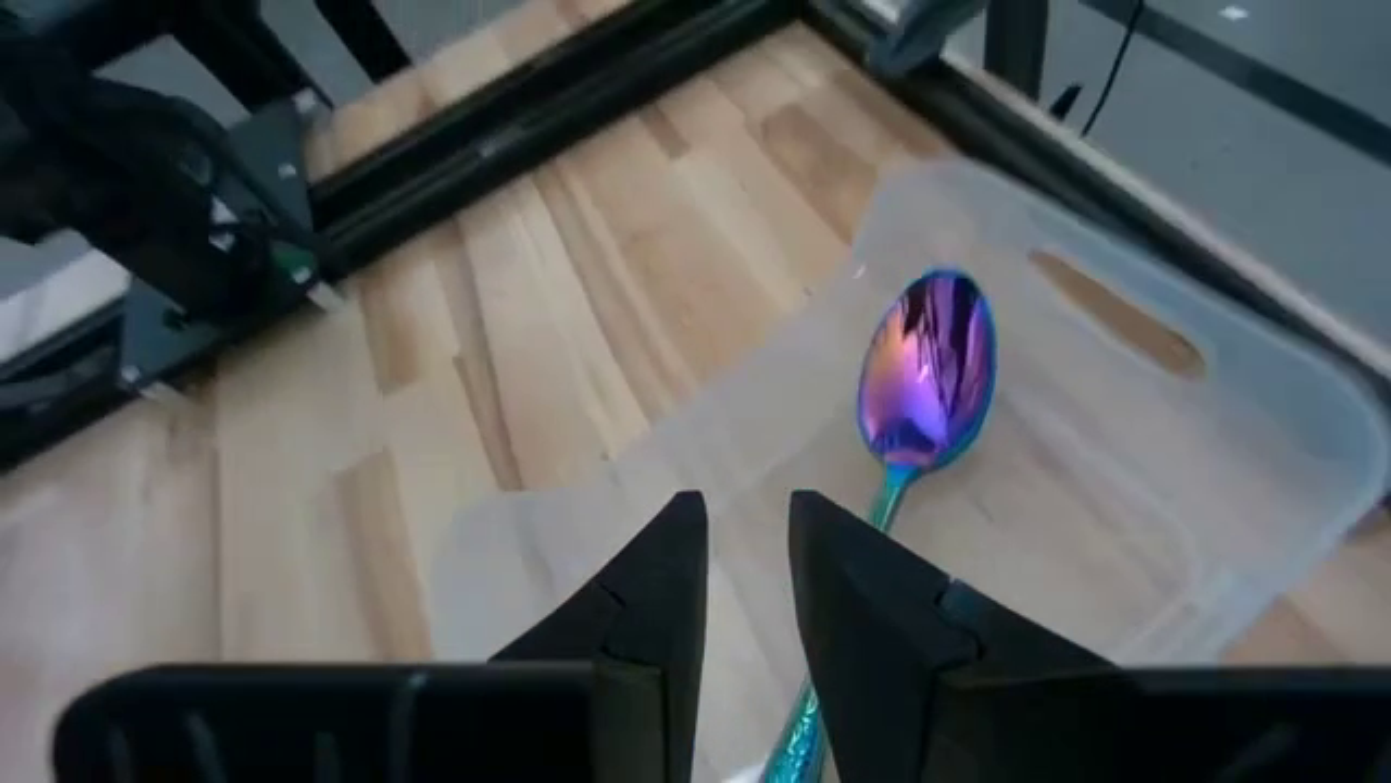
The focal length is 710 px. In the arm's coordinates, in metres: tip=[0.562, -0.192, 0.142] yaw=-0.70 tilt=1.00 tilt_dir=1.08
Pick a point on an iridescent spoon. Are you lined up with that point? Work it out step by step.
Iridescent spoon: at (929, 359)
Spot straight below the gripper: (861, 699)
Gap right in the picture ≈ 0.038 m
Gap up in the picture ≈ 0.085 m
Picture right, in the arm's axes = (cos(yaw), sin(yaw)) = (cos(-0.70), sin(-0.70)) = (0.765, -0.644)
Picture up, in the arm's axes = (-sin(yaw), cos(yaw)) = (0.644, 0.765)
Move = gap right × picture right + gap up × picture up = 0.038 × (0.765, -0.644) + 0.085 × (0.644, 0.765) = (0.084, 0.041) m
New position = tip + move = (0.562, -0.192) + (0.084, 0.041) = (0.646, -0.151) m
Distance to move = √(0.084² + 0.041²) = 0.093 m
Lined up (within 0.02 m)? 0.093 ≥ 0.02, so no
